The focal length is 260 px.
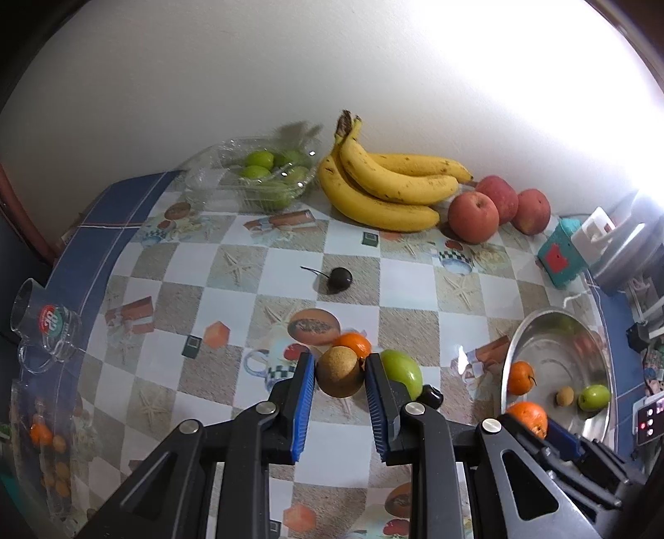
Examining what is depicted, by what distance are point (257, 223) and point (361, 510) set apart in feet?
1.139

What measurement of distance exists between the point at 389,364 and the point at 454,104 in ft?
1.232

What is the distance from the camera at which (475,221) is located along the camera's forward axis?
0.927ft

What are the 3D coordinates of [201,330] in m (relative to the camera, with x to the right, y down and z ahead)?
(-0.139, 0.062, 0.240)

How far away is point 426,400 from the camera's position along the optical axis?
7.44 inches

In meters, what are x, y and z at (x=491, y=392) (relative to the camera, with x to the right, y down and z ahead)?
(0.166, 0.124, 0.205)

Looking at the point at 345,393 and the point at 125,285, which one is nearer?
the point at 345,393

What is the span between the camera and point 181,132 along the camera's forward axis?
361 millimetres

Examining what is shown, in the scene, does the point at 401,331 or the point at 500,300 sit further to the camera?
the point at 500,300

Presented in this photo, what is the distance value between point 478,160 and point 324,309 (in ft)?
1.161

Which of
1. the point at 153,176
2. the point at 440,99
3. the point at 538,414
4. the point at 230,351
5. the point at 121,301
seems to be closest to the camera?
the point at 538,414

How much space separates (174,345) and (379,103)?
1.367 feet

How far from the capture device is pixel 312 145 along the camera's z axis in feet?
1.220

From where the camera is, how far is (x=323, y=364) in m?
0.114

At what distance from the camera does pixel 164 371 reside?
21.2cm

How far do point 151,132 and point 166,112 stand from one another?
0.198ft

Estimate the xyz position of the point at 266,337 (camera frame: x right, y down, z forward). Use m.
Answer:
(-0.065, 0.066, 0.240)

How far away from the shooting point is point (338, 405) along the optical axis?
0.205 m

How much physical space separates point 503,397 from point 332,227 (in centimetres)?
27.5

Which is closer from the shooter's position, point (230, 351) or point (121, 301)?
point (230, 351)

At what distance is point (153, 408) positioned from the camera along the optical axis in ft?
0.615

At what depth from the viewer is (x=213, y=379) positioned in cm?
21.3

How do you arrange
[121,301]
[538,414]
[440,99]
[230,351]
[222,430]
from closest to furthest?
[222,430] → [538,414] → [230,351] → [121,301] → [440,99]
